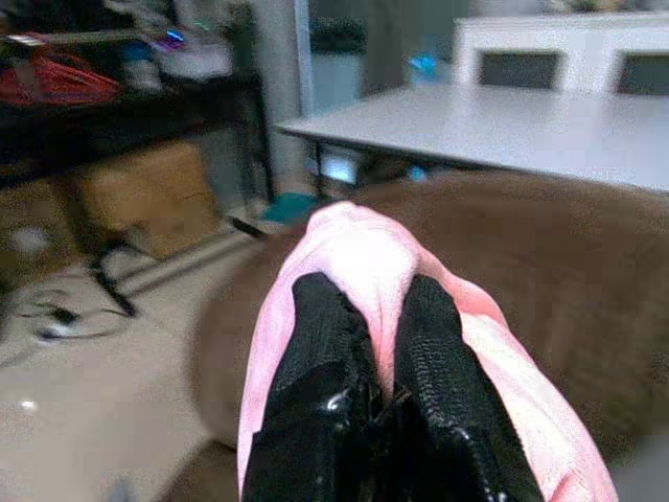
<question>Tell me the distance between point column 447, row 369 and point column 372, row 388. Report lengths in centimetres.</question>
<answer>Estimated: 1.1cm.</answer>
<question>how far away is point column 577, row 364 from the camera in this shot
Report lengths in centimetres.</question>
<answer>It's roughly 49.6cm from the lens.</answer>
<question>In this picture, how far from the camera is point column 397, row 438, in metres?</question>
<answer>Point column 397, row 438 sits about 0.062m away.</answer>
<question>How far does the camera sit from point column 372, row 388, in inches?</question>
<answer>2.5in or so.</answer>
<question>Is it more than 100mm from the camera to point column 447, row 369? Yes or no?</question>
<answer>no</answer>
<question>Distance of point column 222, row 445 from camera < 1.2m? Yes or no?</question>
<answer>yes</answer>
